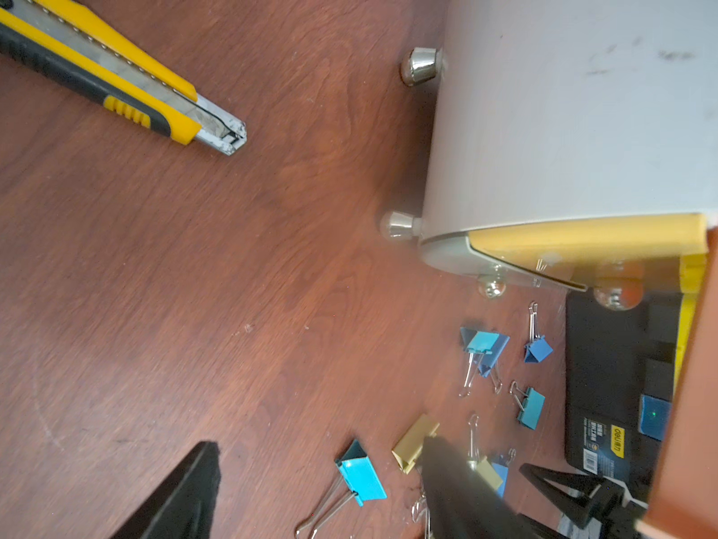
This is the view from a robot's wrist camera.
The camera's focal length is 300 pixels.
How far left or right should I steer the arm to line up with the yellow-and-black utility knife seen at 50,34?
Left: 112 millimeters
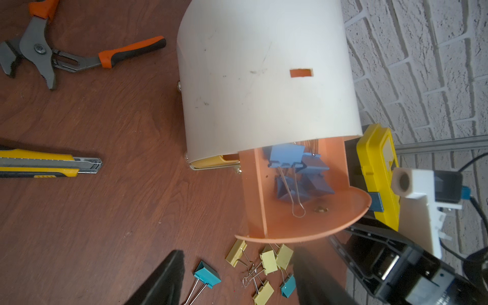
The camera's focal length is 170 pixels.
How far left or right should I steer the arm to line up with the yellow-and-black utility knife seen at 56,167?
Left: 232 millimeters
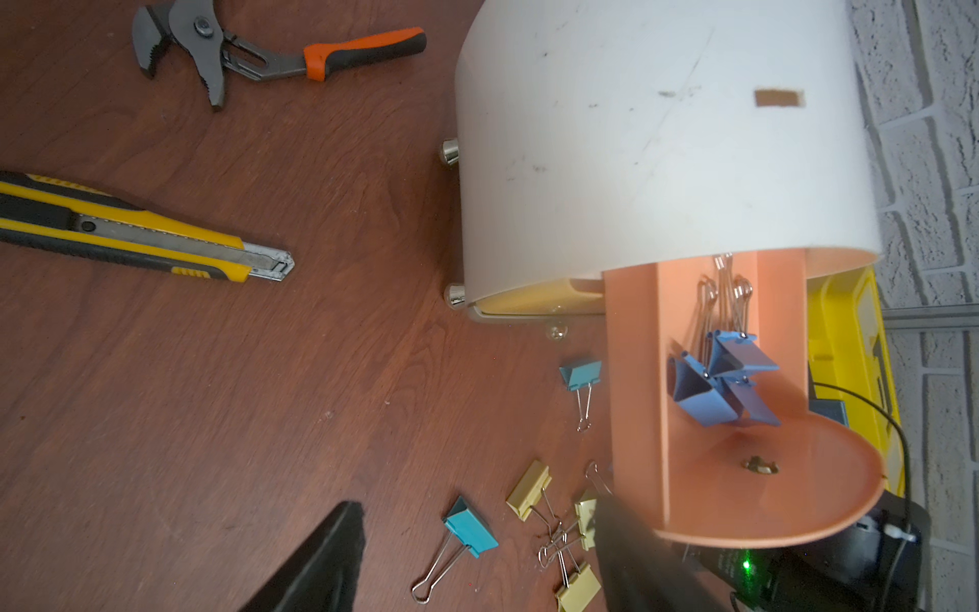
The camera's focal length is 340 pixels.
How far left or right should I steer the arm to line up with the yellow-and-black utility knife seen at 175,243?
Left: 186 millimeters
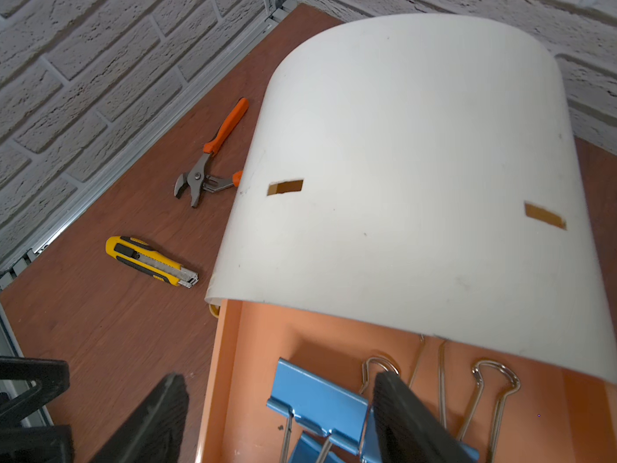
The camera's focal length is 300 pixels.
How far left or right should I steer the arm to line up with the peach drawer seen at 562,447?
Right: 138 millimeters
